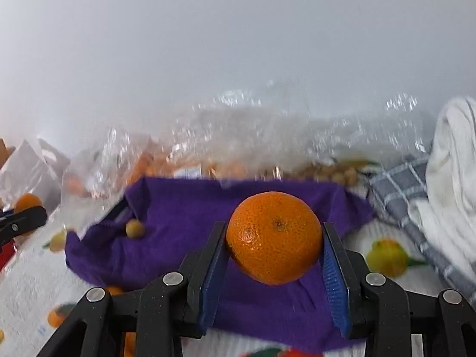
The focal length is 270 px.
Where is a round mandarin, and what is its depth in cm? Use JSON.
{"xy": [274, 237], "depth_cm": 10.0}
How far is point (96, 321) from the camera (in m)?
0.050
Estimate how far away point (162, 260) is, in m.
0.291
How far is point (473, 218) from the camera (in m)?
0.214
